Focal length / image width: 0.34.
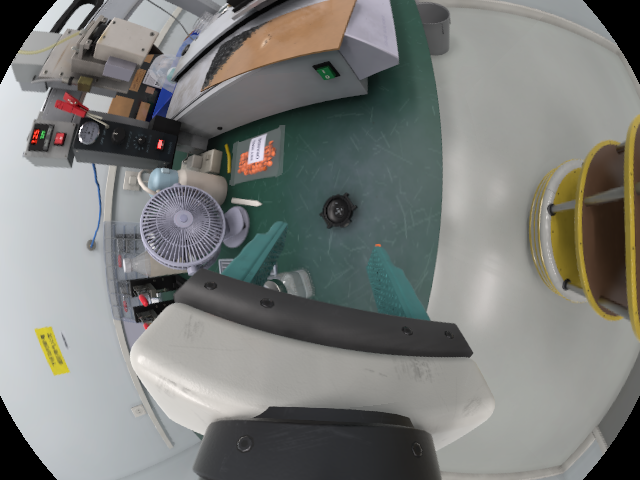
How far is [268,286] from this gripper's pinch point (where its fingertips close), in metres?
0.13

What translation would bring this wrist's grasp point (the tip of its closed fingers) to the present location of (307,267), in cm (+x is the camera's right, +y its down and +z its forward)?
(-2.7, 3.7, 14.5)

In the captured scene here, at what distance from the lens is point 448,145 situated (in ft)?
2.69

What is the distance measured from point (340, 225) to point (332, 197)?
0.133 ft

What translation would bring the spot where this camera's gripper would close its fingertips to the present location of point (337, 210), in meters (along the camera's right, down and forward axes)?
(0.017, -0.048, 0.113)

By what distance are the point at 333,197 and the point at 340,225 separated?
0.04 meters

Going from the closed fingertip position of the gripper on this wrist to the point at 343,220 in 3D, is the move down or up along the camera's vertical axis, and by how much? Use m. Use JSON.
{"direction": "up", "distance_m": 0.033}

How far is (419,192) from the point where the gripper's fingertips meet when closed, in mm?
147

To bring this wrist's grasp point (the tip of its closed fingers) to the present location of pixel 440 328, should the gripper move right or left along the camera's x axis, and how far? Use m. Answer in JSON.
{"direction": "right", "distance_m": 0.042}

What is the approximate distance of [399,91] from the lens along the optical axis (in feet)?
0.81

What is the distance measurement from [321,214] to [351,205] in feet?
0.15

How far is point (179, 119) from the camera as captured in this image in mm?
324

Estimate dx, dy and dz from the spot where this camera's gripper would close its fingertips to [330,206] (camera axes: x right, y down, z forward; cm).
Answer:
(0.8, -5.4, 11.9)

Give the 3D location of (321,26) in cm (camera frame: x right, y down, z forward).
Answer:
(0.2, -23.3, 15.1)

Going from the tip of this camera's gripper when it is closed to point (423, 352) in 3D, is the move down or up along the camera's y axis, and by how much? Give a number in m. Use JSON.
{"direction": "down", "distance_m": 0.031}

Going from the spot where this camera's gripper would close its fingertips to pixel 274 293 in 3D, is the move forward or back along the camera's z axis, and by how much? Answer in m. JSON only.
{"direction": "back", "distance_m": 0.113}

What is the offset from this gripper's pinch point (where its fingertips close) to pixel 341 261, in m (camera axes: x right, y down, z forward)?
(0.023, 0.024, 0.116)

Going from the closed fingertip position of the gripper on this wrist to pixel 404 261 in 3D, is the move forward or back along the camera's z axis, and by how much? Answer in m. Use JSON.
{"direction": "forward", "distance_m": 0.072}

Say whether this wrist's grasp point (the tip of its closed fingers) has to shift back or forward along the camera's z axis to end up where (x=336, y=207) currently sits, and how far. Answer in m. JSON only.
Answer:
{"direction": "forward", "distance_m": 0.114}

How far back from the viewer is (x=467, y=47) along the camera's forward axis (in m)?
0.66
